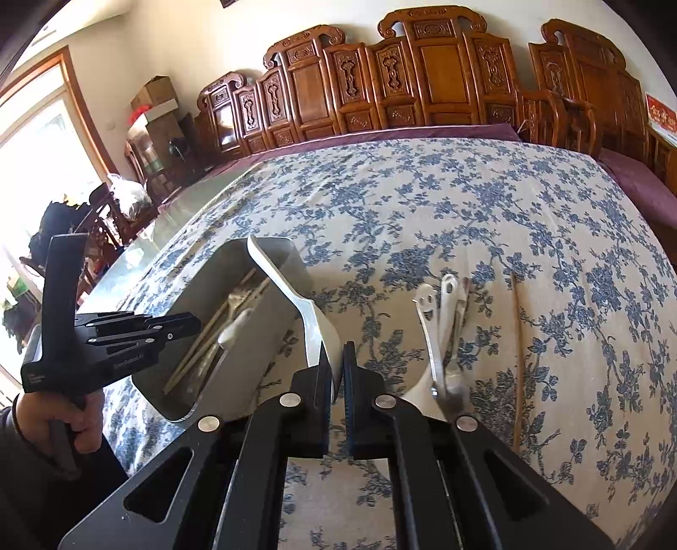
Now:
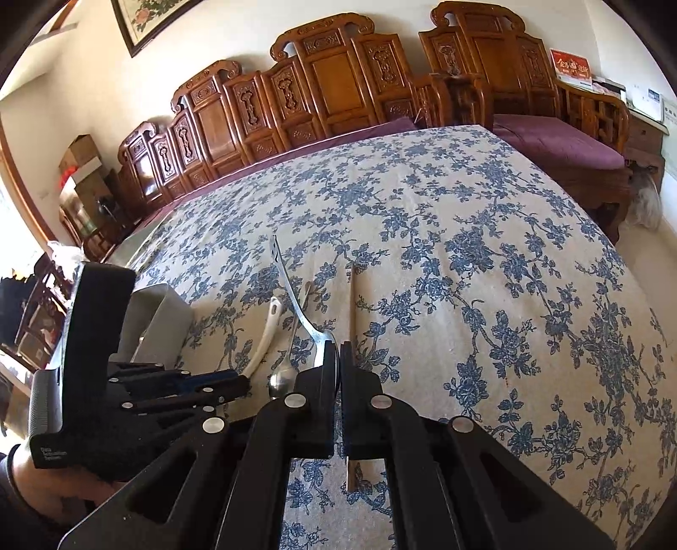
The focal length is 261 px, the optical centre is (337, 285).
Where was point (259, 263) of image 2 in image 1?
[399, 242]
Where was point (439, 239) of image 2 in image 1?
[581, 268]
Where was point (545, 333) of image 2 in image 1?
[649, 378]
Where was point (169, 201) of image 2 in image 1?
[247, 154]
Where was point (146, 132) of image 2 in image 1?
[232, 82]
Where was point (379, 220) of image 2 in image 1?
[526, 231]
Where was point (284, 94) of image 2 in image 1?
[388, 71]
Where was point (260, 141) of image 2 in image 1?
[355, 113]
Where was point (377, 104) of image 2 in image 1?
[481, 104]
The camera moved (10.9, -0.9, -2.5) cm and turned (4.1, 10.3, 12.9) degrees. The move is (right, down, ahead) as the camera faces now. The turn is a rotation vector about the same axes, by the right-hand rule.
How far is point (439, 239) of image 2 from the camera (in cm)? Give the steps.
Match in image 1: (581, 268)
Lens distortion: too large to triangulate
Depth by eye ≈ 25.9 cm
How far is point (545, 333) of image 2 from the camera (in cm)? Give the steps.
Match in image 1: (649, 378)
Lens distortion: too large to triangulate
Depth by eye ≈ 15.3 cm
